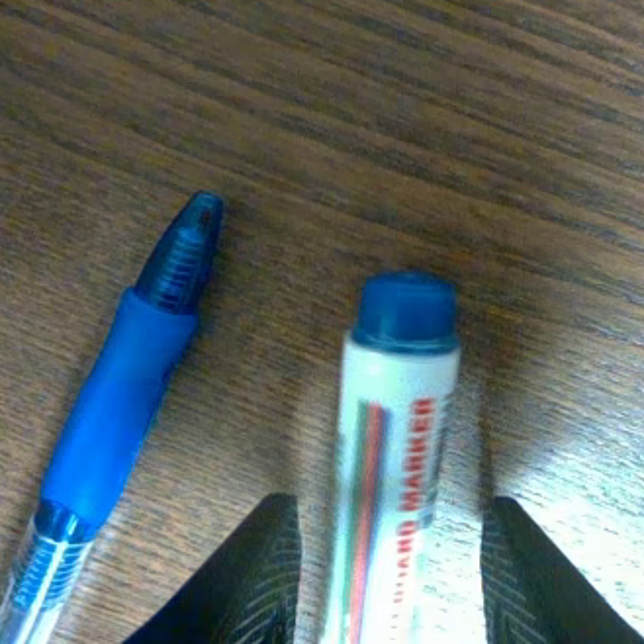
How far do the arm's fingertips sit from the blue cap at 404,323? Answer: Approximately 3.2 centimetres.
